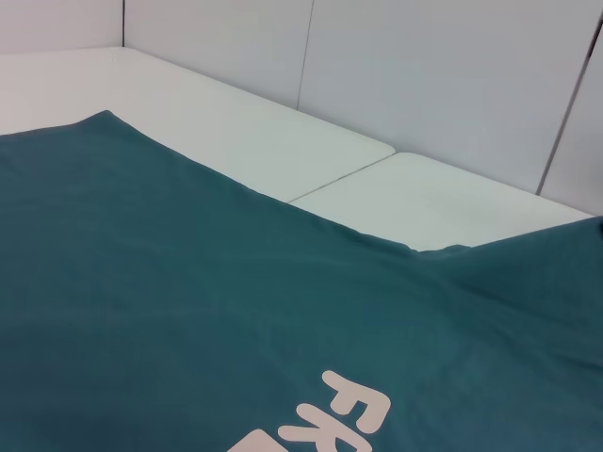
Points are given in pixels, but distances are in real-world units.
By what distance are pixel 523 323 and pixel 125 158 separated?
1.403ft

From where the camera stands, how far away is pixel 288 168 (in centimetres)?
69.2

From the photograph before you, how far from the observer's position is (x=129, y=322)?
0.387 metres

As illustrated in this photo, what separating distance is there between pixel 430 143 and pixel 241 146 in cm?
27.1

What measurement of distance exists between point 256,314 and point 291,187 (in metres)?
0.248

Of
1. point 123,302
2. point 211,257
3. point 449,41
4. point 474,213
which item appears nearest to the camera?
point 123,302

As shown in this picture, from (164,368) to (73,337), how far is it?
0.064 meters

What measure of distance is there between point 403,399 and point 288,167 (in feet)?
1.255

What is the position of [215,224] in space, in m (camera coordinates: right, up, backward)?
(-0.074, 0.005, -0.526)

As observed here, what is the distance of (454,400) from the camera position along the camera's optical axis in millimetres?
371

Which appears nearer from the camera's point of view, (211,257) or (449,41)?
(211,257)

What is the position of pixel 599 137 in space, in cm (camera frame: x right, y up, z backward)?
(36.3, 11.1, -69.2)

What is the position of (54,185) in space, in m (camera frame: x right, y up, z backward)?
(-0.227, 0.041, -0.543)

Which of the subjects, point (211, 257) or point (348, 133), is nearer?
point (211, 257)

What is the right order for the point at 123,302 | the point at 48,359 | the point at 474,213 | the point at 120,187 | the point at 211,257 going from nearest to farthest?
1. the point at 48,359
2. the point at 123,302
3. the point at 211,257
4. the point at 120,187
5. the point at 474,213

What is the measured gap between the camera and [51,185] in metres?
0.543

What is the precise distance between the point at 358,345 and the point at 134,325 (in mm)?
154

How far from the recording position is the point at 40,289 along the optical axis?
0.404 metres

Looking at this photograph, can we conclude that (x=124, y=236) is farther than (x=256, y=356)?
Yes

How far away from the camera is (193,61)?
3.298 feet

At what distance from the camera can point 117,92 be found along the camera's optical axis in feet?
2.727

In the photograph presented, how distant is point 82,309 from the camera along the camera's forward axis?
0.392m

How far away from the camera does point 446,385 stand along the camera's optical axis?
382mm
